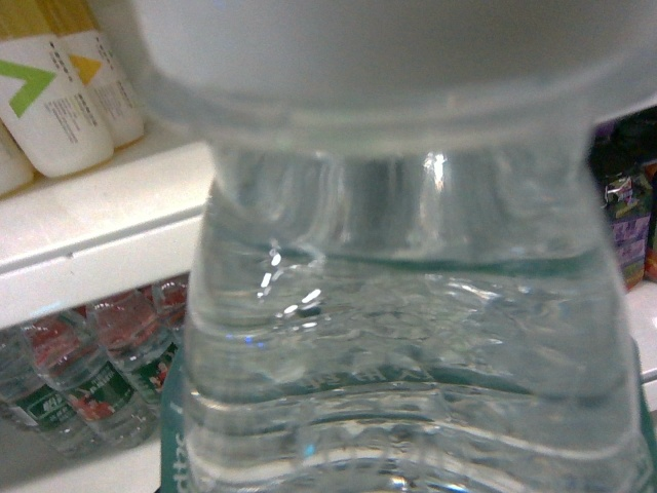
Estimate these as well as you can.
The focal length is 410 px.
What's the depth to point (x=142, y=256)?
0.210m.
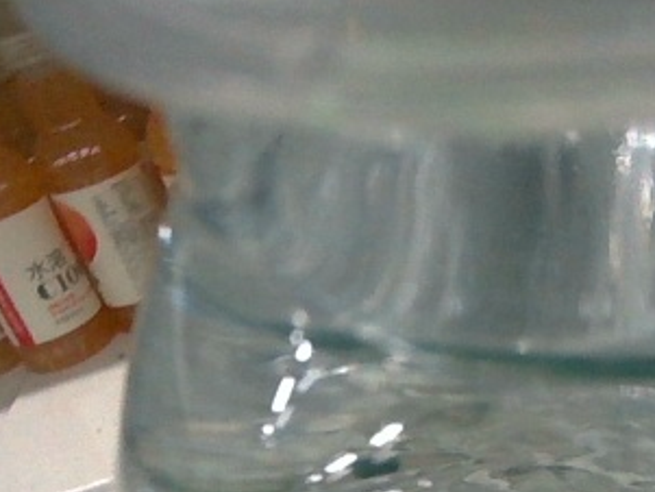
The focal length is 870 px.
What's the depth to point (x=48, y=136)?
0.570m.
